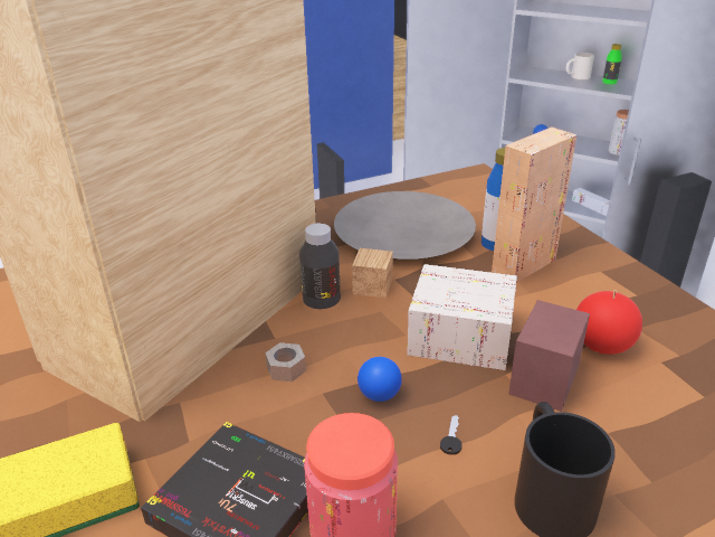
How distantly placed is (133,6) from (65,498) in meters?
0.40

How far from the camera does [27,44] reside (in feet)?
1.53

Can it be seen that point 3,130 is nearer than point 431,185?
Yes

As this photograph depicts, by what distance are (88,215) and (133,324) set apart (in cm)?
12.1

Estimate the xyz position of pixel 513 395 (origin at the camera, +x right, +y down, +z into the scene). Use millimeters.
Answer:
(161, 131, 678)

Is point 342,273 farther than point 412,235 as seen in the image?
No

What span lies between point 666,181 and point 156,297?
5.758 ft

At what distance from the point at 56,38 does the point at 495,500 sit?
1.656 ft

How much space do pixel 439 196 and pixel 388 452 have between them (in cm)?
61.5

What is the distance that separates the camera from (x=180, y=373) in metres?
0.68

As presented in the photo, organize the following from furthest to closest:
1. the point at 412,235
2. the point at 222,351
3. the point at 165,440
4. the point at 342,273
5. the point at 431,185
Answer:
the point at 431,185
the point at 412,235
the point at 342,273
the point at 222,351
the point at 165,440

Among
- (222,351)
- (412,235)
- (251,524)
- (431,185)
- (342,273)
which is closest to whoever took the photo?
(251,524)

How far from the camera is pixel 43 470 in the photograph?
0.56 meters

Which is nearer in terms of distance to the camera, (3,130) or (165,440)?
(3,130)

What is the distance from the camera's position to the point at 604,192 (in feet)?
8.24

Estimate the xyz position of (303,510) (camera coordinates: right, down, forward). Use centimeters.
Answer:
(-4.6, 20.3, 55.3)

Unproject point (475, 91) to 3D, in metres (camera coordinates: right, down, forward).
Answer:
(0.413, -0.620, 2.301)

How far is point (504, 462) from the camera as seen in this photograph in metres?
0.61

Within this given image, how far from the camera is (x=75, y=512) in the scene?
541 mm

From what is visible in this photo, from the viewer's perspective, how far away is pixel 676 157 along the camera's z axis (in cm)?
202.2

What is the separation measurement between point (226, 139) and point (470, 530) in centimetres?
42.2

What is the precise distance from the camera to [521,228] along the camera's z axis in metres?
0.81

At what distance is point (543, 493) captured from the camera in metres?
0.52
